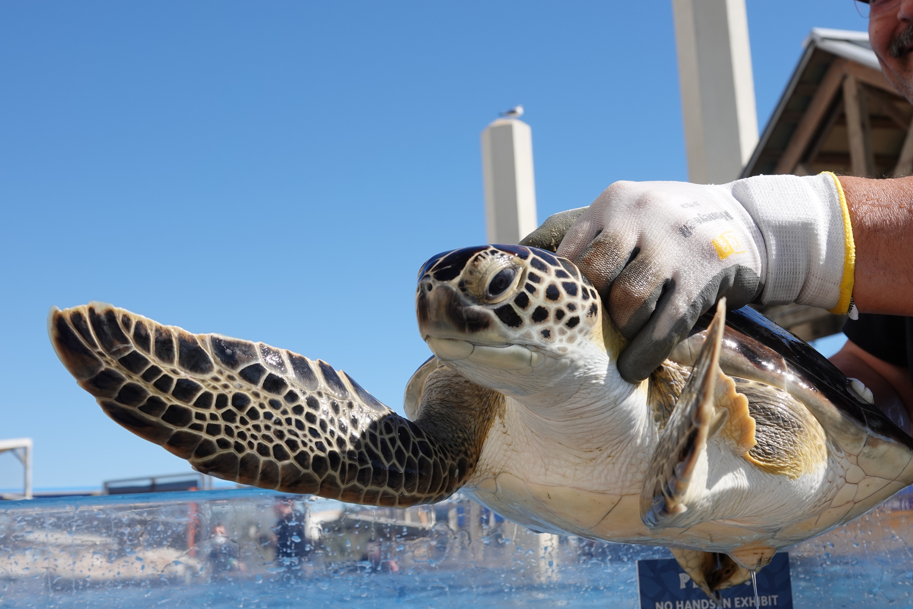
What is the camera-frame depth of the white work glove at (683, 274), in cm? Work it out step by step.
Edge pixels: (556, 249), (854, 249)
Real size parallel to the image plane: about 16.4 cm
Apparent size = 854 - 556 = 298 px
Focal length: about 1270 px
Depth = focal length * real size / apparent size = 1270 * 16.4 / 298 = 69.9 cm
